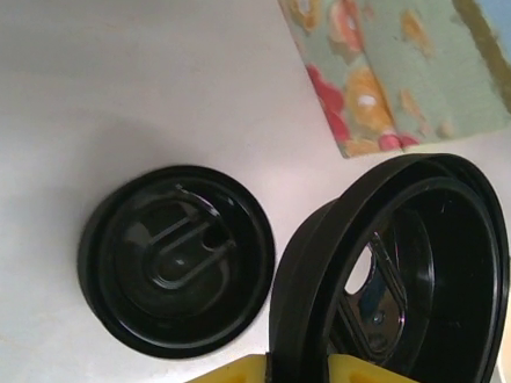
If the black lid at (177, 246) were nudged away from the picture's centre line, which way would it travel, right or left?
left
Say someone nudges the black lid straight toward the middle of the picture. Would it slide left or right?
right
